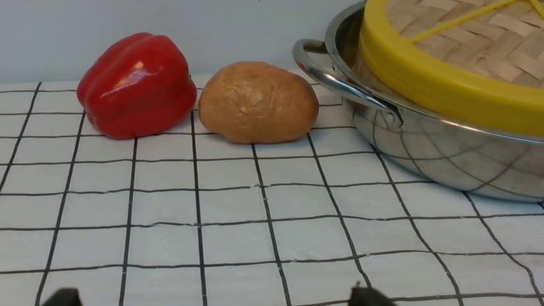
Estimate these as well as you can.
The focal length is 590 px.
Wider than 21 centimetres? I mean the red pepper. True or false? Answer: False
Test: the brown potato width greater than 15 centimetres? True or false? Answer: False
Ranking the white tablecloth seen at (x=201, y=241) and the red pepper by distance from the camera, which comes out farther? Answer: The red pepper
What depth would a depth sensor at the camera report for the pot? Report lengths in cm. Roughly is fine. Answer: 40 centimetres
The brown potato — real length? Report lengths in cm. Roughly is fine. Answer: 9 centimetres
